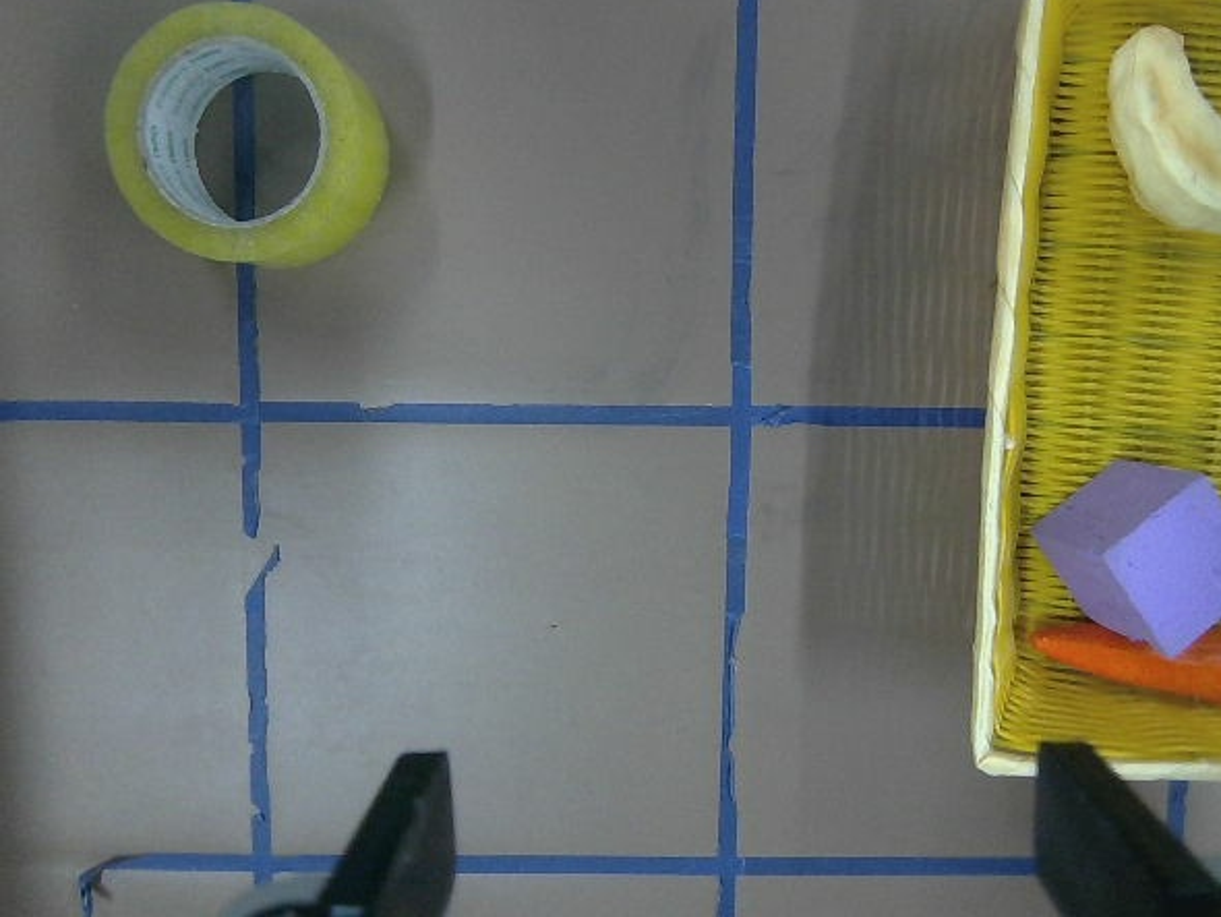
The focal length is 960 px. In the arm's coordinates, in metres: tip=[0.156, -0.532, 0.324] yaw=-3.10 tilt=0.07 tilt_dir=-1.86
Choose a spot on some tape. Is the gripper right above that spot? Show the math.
Tape: pixel (203, 46)
Spot straight below the gripper: (682, 513)
Offset right in the image ≈ -0.203 m
Offset up in the image ≈ 0.218 m
Image right, in the arm's axes = (cos(yaw), sin(yaw)) = (cos(-3.10), sin(-3.10)) = (-0.999, -0.042)
Image up, in the arm's axes = (-sin(yaw), cos(yaw)) = (0.042, -0.999)
Move = offset right × image right + offset up × image up = -0.203 × (-0.999, -0.042) + 0.218 × (0.042, -0.999) = (0.212, -0.209) m
New position = tip + move = (0.156, -0.532) + (0.212, -0.209) = (0.368, -0.741) m
Distance to move = √(0.212² + (-0.209)²) = 0.298 m
Lined up (within 0.02 m)? 0.298 ≥ 0.02, so no
